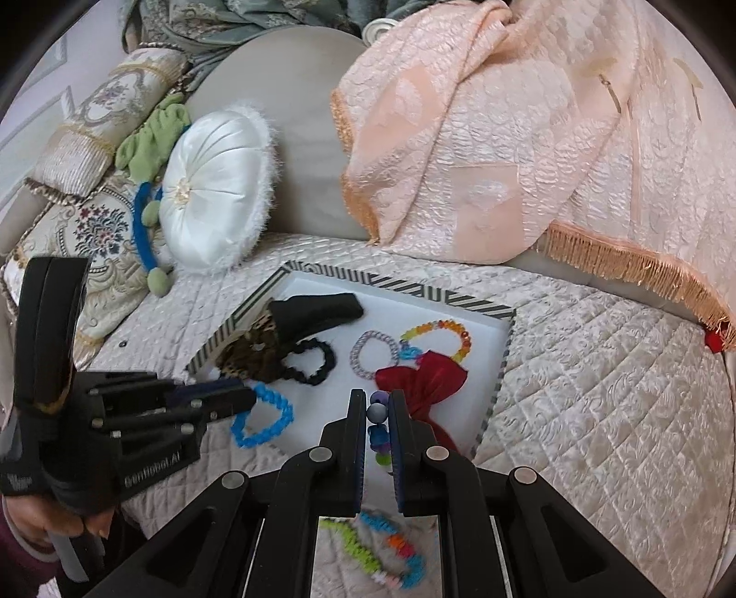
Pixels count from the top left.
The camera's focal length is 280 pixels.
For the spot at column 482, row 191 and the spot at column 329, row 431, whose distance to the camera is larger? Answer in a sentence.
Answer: In terms of distance to the camera, between the spot at column 482, row 191 and the spot at column 329, row 431 the larger belongs to the spot at column 482, row 191.
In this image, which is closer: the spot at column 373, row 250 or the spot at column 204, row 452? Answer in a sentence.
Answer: Of the spot at column 373, row 250 and the spot at column 204, row 452, the shallower in depth is the spot at column 204, row 452.
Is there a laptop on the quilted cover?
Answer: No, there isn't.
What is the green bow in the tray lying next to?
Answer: The bow in the tray is red, not green, and it lies next to beaded bracelets.
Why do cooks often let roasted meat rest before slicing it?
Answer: So it keeps more of its juices
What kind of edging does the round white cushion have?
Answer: A fluffy, fringed edge
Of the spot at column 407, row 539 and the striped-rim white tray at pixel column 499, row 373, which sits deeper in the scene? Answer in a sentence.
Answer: From the camera's viewpoint, the farther of the spot at column 407, row 539 and the striped-rim white tray at pixel column 499, row 373 is the striped-rim white tray at pixel column 499, row 373.
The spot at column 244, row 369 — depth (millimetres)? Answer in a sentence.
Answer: The range from the camera to the spot at column 244, row 369 is 284 millimeters.
